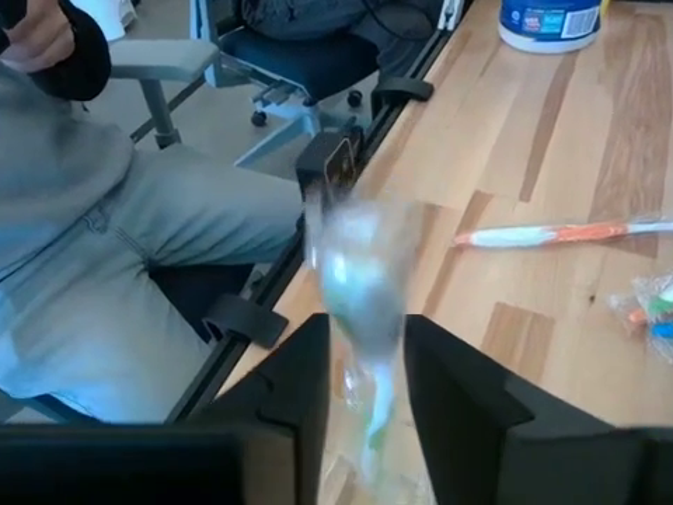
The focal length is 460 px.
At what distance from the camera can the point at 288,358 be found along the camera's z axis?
79mm

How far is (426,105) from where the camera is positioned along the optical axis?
467 millimetres

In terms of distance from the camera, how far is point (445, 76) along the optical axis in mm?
499

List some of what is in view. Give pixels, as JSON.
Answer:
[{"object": "holder", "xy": [358, 303]}]

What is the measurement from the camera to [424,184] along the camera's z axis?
39.5 centimetres

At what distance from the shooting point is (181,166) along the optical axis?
0.77 meters

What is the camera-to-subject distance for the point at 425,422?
0.09 m

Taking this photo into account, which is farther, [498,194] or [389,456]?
[498,194]

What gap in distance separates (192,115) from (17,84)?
156.4 centimetres

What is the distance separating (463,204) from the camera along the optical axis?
375 mm

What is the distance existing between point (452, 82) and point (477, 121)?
2.91 inches

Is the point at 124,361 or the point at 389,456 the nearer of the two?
the point at 389,456

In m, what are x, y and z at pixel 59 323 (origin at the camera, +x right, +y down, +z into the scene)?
(-0.356, 0.091, 0.572)

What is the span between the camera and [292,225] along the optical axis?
0.76m

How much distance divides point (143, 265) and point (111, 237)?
65mm

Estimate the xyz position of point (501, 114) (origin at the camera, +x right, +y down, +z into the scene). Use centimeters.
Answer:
(15.9, -13.4, 44.4)

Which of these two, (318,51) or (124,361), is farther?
(318,51)

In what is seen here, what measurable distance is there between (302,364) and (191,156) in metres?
0.78
